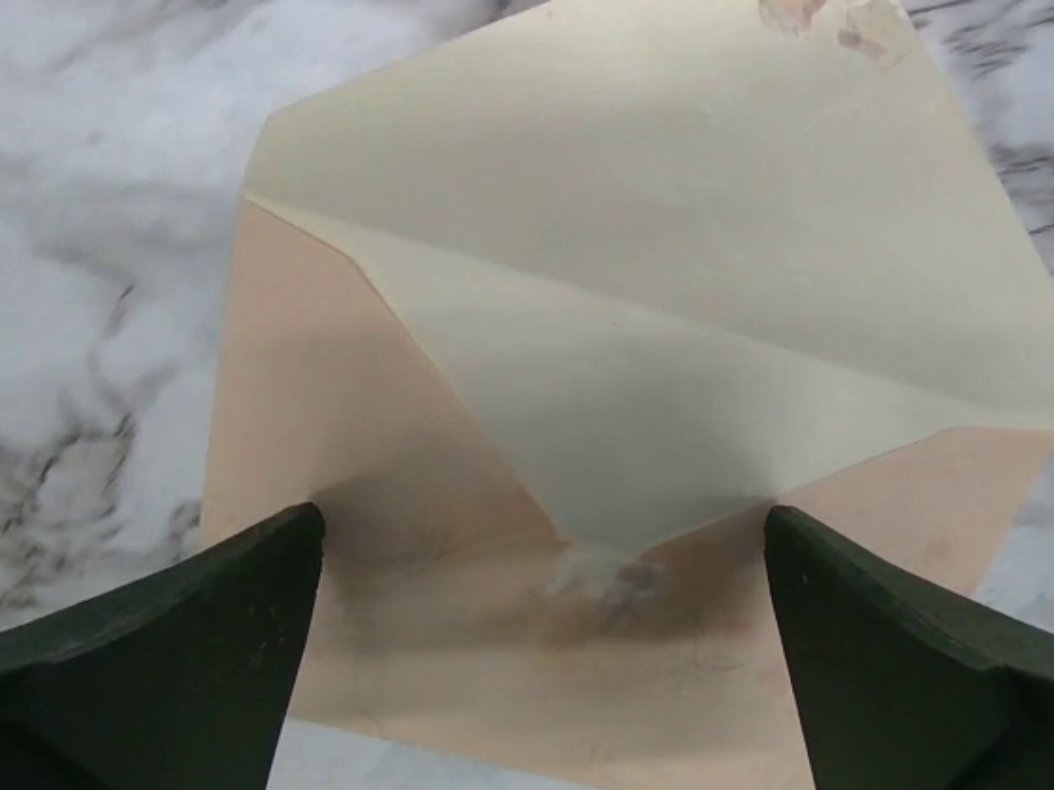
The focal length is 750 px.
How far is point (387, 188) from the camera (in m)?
0.13
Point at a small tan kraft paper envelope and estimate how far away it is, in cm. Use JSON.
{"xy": [656, 260], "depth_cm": 13.4}
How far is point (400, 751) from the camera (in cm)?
17.4
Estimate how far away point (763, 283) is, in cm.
13.6
